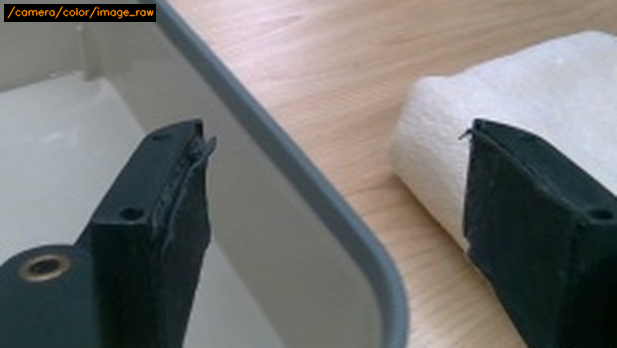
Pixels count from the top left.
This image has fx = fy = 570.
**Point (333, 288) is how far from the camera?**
Roughly 18.4 cm.

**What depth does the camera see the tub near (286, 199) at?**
Roughly 19.3 cm.

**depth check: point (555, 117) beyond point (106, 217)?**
Yep.

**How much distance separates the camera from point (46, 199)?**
Roughly 26.6 cm.

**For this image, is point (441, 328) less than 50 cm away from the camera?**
Yep.

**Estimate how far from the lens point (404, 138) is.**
Roughly 27.0 cm.

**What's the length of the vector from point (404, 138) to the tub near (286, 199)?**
Roughly 9.6 cm.

